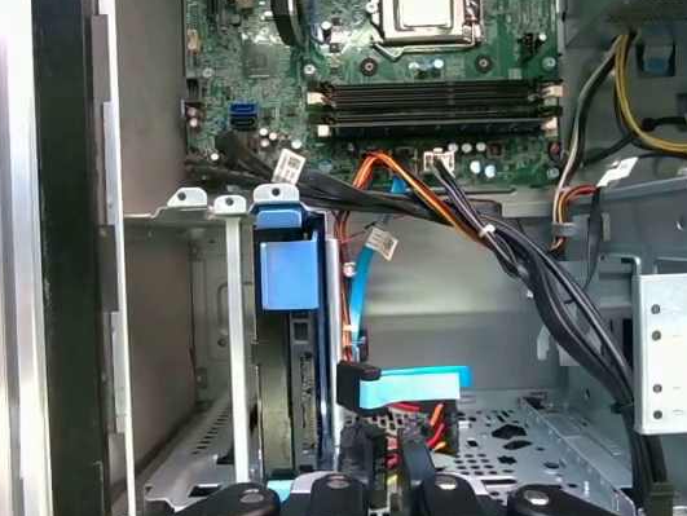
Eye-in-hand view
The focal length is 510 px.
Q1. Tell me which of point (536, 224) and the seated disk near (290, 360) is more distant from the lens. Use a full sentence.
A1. Of point (536, 224) and the seated disk near (290, 360), the one sitting further away is point (536, 224).

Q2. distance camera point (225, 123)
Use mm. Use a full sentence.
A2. The z-distance from the camera to point (225, 123) is 333 millimetres.

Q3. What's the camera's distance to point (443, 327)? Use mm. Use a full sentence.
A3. Seen from the camera, point (443, 327) lies at a depth of 356 millimetres.

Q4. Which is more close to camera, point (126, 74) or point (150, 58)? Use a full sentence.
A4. Comparing how far point (126, 74) and point (150, 58) are from the camera, the nearer is point (126, 74).

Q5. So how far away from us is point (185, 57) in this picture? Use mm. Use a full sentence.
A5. The distance between the camera and point (185, 57) comes out to 333 millimetres.

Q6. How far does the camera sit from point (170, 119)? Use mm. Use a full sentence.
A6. Seen from the camera, point (170, 119) lies at a depth of 301 millimetres.

